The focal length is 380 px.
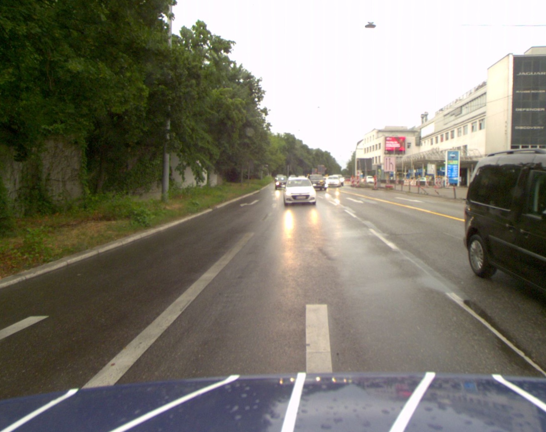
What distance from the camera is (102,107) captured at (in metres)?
9.10

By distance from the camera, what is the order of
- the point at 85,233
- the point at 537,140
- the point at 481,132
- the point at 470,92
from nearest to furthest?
the point at 85,233
the point at 537,140
the point at 481,132
the point at 470,92

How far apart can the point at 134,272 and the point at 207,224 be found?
270 inches

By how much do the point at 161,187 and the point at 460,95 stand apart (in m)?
71.6

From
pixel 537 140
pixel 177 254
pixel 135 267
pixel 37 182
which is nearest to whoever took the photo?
pixel 135 267

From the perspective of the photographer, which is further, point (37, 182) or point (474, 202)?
point (37, 182)

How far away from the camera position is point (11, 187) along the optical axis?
12606 millimetres

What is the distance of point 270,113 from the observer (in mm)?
41337

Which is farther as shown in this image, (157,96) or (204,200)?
(204,200)

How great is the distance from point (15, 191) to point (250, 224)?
7509 mm

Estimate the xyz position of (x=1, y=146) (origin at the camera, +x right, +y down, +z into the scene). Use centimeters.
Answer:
(-821, -218, 1219)

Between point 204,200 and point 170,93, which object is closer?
point 170,93

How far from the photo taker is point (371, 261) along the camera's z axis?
7.28 m

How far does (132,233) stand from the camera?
11264mm

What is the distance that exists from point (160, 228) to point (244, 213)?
18.7ft

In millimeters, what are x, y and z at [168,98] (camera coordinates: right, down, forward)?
(-4019, -4640, 14972)

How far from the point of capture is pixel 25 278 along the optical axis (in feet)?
23.8

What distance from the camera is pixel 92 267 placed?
834 centimetres

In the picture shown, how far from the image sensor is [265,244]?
380 inches

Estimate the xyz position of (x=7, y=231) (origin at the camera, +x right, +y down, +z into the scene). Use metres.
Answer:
(-6.53, 0.34, 10.11)

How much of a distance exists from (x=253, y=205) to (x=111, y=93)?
12943 mm

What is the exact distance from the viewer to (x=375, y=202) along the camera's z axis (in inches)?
845

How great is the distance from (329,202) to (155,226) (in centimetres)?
1196
